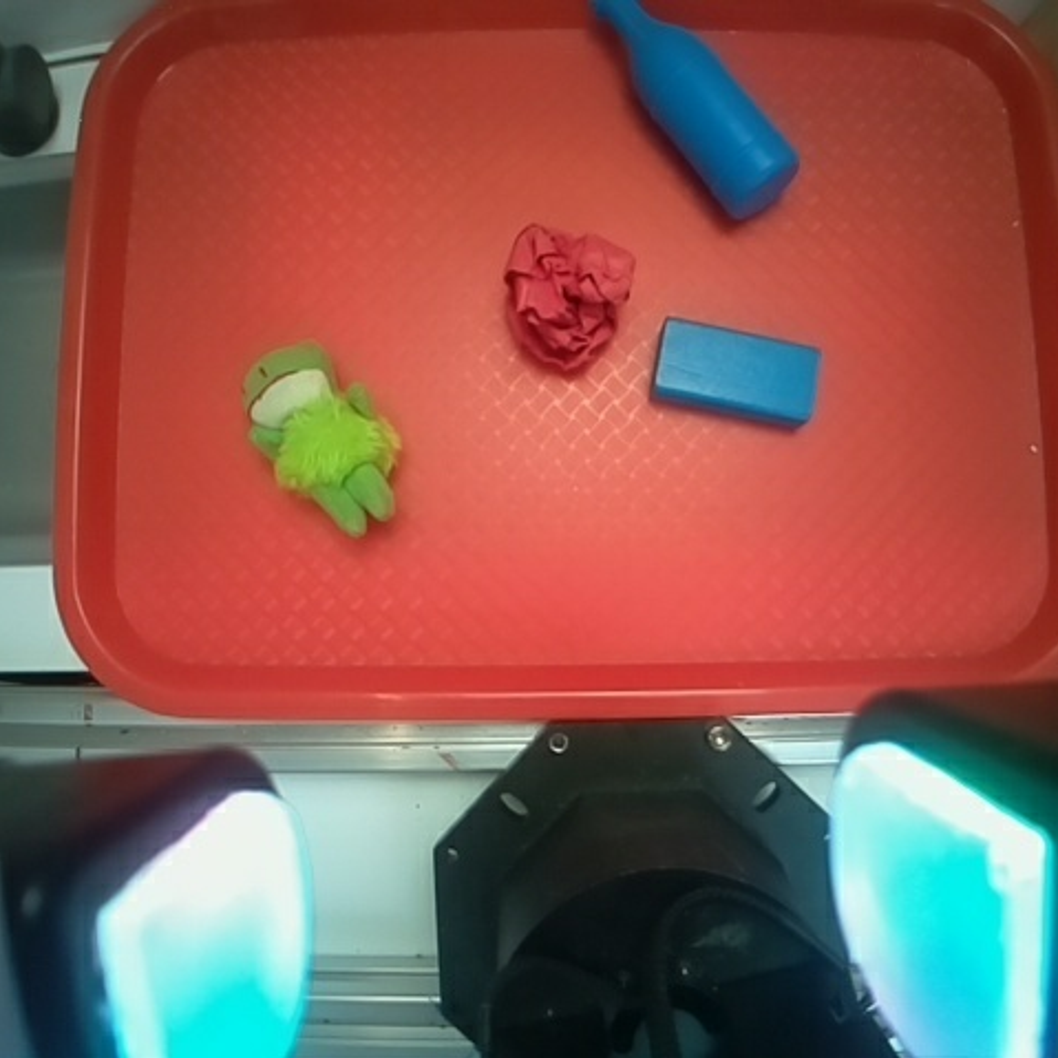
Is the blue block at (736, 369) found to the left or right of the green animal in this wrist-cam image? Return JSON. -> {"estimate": "right"}
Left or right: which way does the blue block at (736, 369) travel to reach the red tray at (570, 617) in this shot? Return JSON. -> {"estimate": "left"}
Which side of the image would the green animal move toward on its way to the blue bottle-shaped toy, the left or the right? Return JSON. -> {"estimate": "right"}
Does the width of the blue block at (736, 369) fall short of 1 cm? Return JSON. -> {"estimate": false}
